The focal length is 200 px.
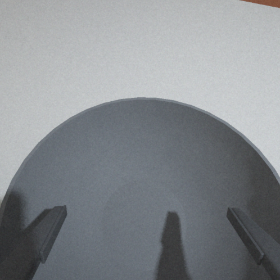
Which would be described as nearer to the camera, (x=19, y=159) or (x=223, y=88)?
(x=19, y=159)

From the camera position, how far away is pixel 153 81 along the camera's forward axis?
29.2cm

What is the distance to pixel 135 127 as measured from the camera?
19.4 centimetres

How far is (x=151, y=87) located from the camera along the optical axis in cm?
28.5

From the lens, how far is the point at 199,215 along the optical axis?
0.18 m

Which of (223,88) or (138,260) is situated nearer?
(138,260)

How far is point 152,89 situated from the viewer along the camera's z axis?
0.925ft

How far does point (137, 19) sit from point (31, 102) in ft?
0.93

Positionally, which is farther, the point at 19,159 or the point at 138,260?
the point at 19,159

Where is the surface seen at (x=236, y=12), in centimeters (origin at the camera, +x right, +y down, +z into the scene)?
(20.7, -27.4, 42.5)

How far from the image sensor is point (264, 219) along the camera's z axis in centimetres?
14.0

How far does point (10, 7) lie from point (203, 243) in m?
0.59

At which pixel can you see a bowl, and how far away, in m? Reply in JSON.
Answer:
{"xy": [145, 203], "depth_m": 0.185}

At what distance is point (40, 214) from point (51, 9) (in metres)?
0.46

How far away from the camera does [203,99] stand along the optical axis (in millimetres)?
272

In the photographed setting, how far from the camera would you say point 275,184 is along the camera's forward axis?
136 mm

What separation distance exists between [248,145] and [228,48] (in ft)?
0.86

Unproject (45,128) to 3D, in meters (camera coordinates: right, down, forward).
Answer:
(-0.117, -0.014, 0.239)
